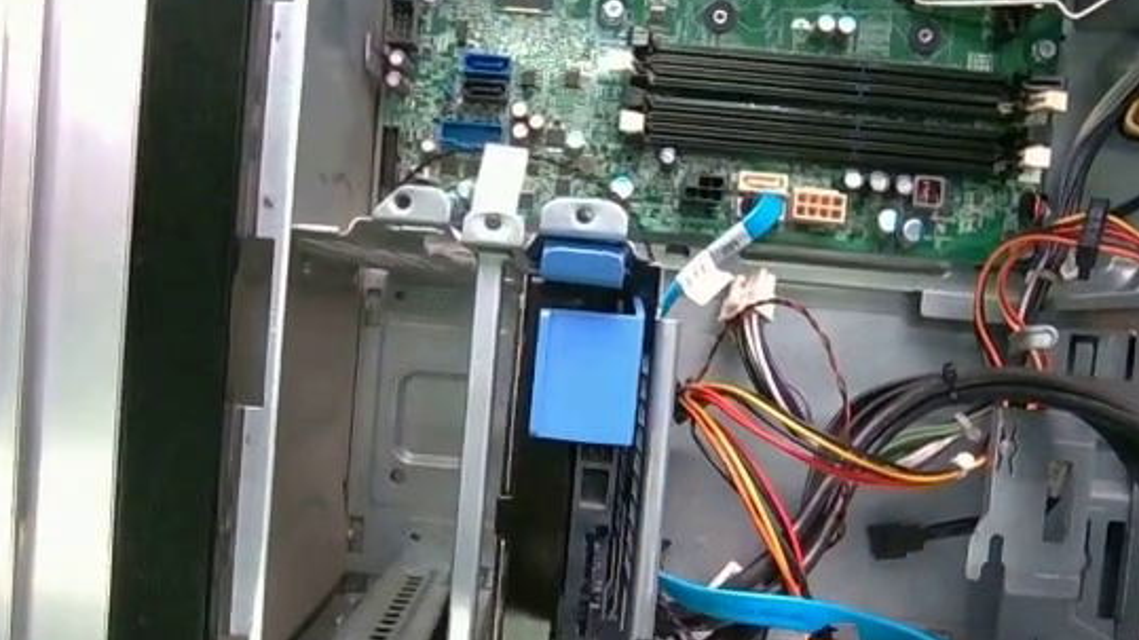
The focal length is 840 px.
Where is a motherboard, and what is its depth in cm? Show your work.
Location: (679, 15)
Edges: (388, 33), (1060, 53)
Span in pixels = √((1060 − 388)² + (53 − 33)²) = 672 px
True span ≈ 24.1 cm
Depth = focal length × true span / span in pixels = 840 × 24.1 / 672 = 30.1 cm
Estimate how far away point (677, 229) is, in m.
0.304
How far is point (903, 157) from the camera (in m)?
0.298
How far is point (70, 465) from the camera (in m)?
0.327
